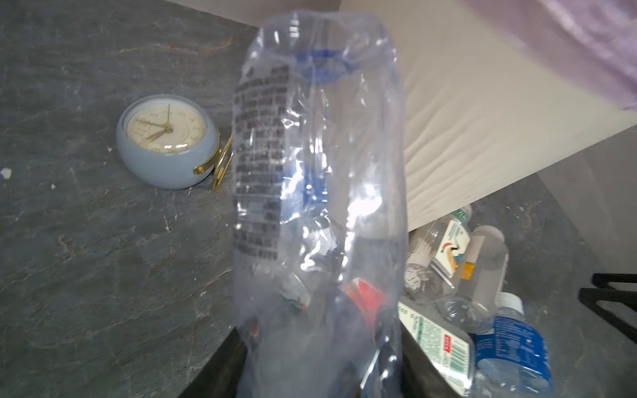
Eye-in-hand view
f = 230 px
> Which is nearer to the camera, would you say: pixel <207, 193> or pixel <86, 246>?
pixel <86, 246>
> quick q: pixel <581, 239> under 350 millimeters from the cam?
No.
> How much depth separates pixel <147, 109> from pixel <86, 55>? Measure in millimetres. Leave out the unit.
57
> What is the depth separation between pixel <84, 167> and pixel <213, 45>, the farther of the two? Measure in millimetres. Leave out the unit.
146
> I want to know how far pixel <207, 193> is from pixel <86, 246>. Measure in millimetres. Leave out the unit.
104
